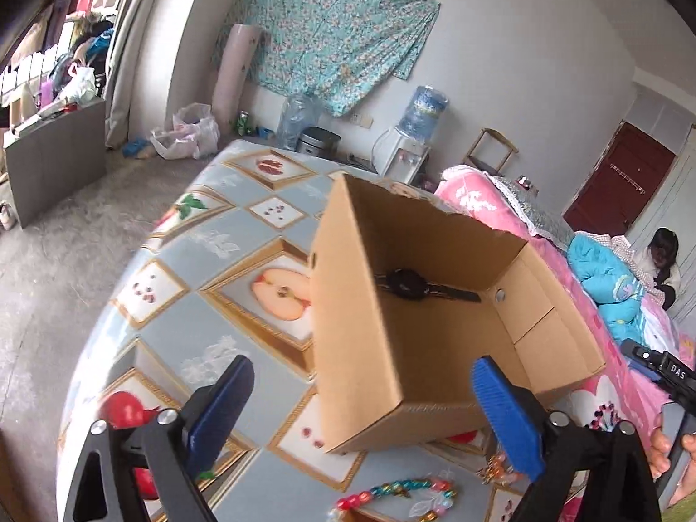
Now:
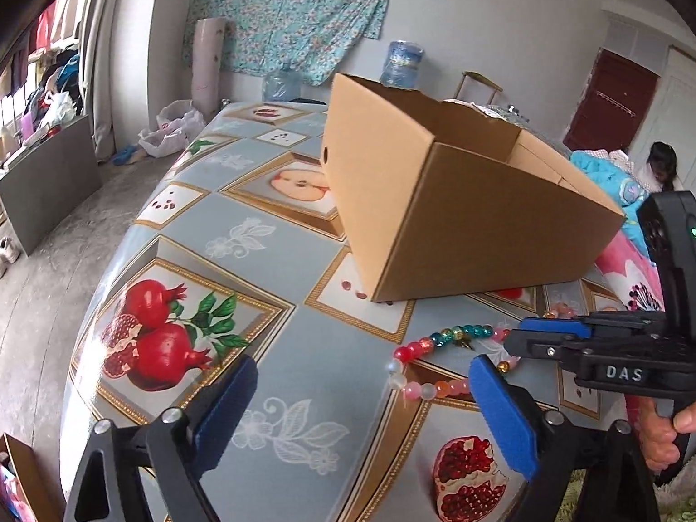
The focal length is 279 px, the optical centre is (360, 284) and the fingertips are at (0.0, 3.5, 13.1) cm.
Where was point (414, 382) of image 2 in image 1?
out of view
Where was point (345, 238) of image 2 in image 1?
[314, 376]
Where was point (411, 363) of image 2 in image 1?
[350, 509]
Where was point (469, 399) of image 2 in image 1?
out of view
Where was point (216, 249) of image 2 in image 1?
[190, 372]
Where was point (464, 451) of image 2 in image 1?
out of view
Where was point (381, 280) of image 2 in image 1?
[341, 444]
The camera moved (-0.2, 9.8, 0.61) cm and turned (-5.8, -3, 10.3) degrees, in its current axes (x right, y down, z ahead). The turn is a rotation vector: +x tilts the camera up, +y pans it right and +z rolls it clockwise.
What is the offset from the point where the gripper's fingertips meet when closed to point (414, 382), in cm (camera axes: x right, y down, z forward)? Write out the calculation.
Same point in image 1: out of view, so can't triangulate
Depth ≈ 14.9 cm
Right of the camera ≈ 3.1 cm
Down from the camera ≈ 5.5 cm
Offset = (right, down, depth) − fingertips = (3.1, 5.5, 14.9) − (0.0, 3.5, 13.1) = (3.1, 2.0, 1.8) cm
Between the fingers? no
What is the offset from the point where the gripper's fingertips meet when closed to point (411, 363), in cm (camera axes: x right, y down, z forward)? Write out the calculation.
Same point in image 1: (350, 509)
Lens distortion: too large to triangulate
Depth ≈ 16.6 cm
Right of the camera ≈ 3.2 cm
Down from the camera ≈ 4.9 cm
Offset = (right, down, depth) − fingertips = (3.2, 4.9, 16.6) − (0.0, 3.5, 13.1) = (3.2, 1.4, 3.5) cm
Between the fingers? no
